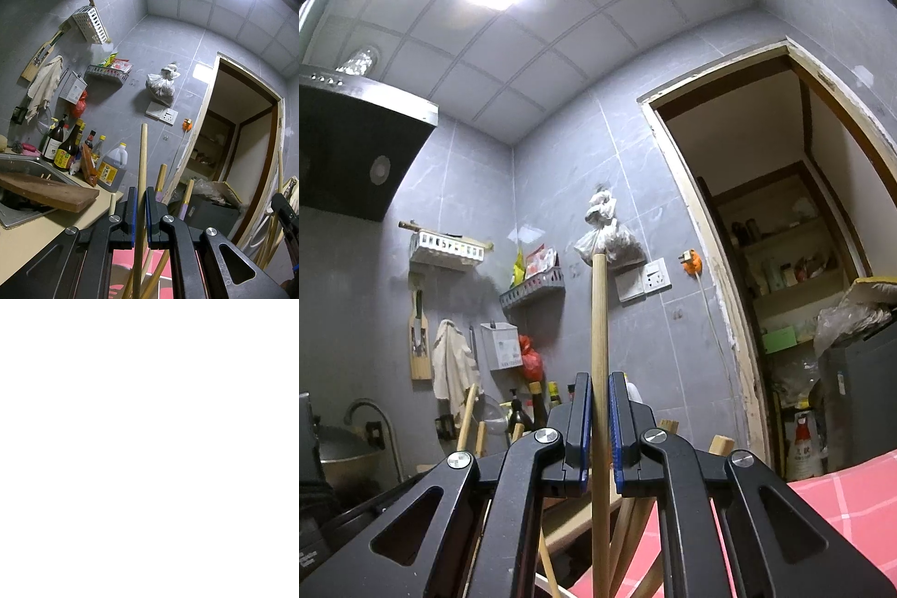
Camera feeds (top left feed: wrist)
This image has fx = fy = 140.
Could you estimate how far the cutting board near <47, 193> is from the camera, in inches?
Seen from the camera, the cutting board near <47, 193> lies at a depth of 10.0 inches.
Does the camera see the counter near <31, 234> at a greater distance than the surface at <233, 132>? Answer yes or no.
no
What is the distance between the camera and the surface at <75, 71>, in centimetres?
The surface at <75, 71> appears at a camera distance of 66.2 centimetres.
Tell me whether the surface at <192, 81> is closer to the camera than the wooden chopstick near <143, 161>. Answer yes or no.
no
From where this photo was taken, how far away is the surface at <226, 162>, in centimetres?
The surface at <226, 162> appears at a camera distance of 190.8 centimetres.
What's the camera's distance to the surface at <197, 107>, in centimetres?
In camera coordinates, the surface at <197, 107> has a depth of 80.5 centimetres.
